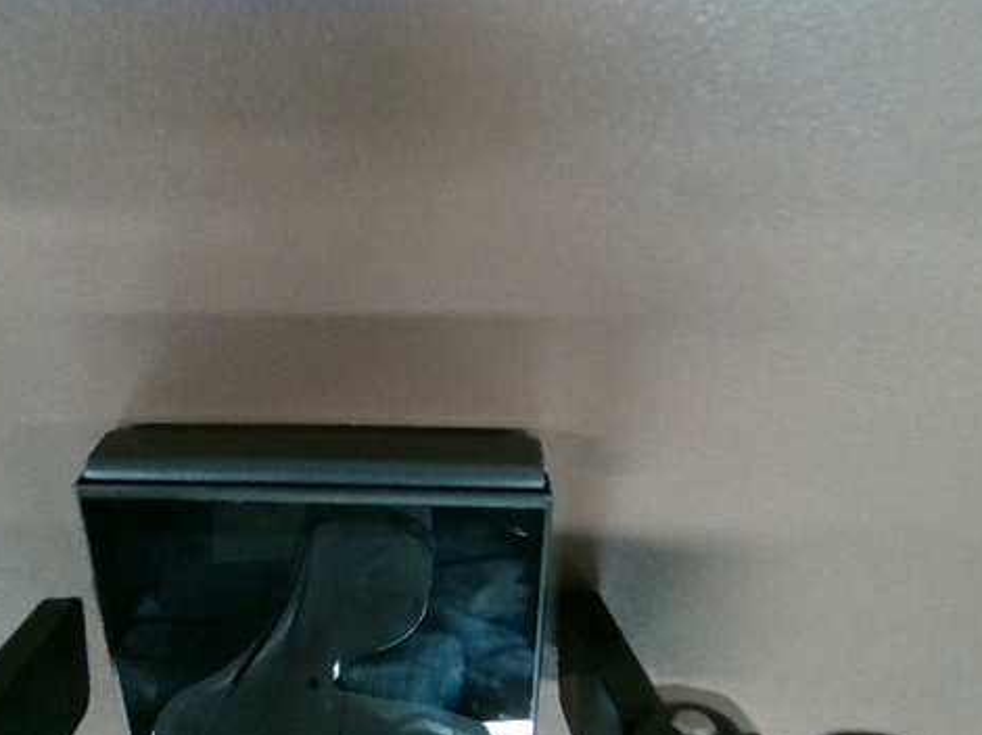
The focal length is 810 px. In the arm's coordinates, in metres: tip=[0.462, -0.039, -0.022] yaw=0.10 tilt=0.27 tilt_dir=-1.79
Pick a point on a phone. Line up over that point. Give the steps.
Phone: pixel (314, 617)
Going straight down, the gripper lands at: (323, 610)
Error right in the image ≈ 0.003 m
Error up in the image ≈ 0.024 m
Image right, in the arm's axes = (cos(yaw), sin(yaw)) = (cos(0.10), sin(0.10)) = (0.995, 0.100)
Image up, in the arm's axes = (-sin(yaw), cos(yaw)) = (-0.100, 0.995)
Move = error right × image right + error up × image up = 0.003 × (0.995, 0.100) + 0.024 × (-0.100, 0.995) = (0.001, 0.024) m
New position = tip + move = (0.462, -0.039) + (0.001, 0.024) = (0.463, -0.015) m
Distance to move = √(0.001² + 0.024²) = 0.024 m
Lined up already (within 0.02 m)? 0.024 ≥ 0.02, so no
